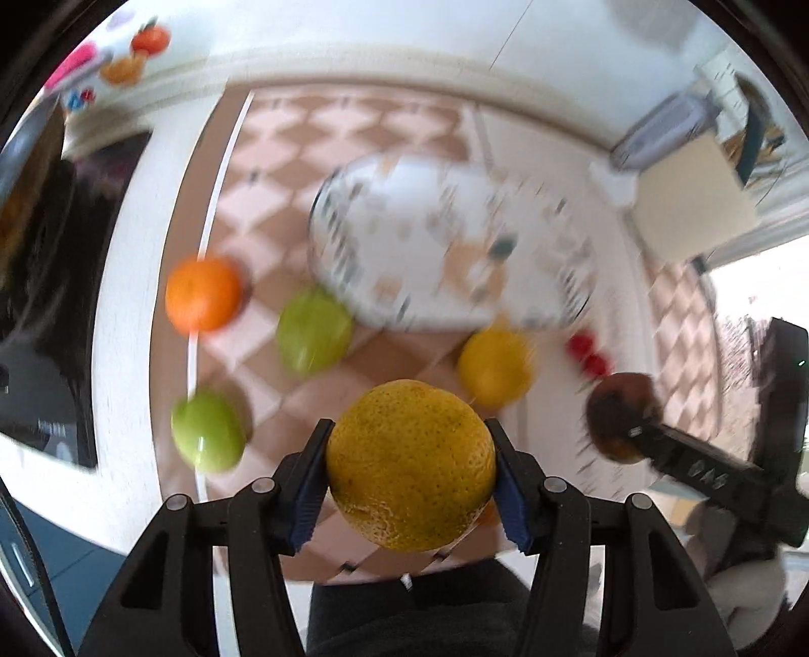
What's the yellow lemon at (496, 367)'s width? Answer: 6.2cm
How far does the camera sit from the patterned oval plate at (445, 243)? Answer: 27.8cm
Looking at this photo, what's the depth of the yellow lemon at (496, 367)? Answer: 21.8cm
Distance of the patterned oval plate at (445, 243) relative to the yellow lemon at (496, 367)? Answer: 12.9cm
